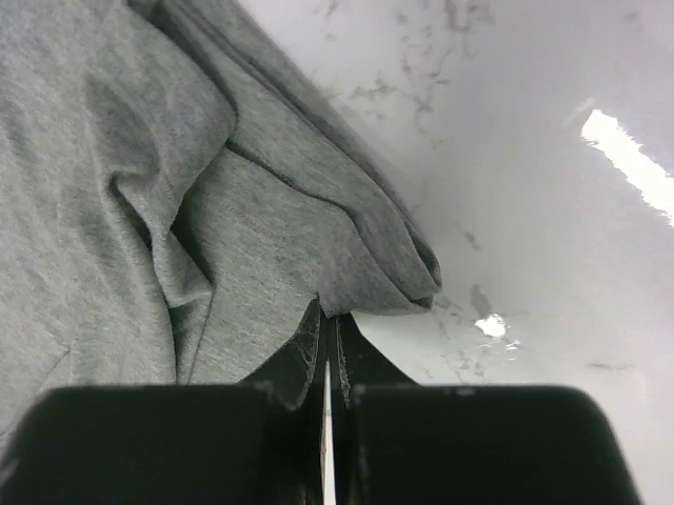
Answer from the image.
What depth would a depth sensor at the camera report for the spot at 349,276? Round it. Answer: 0.14 m
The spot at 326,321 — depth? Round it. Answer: 0.12 m
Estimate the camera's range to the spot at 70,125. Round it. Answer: 0.16 m
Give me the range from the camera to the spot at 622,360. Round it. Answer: 0.12 m
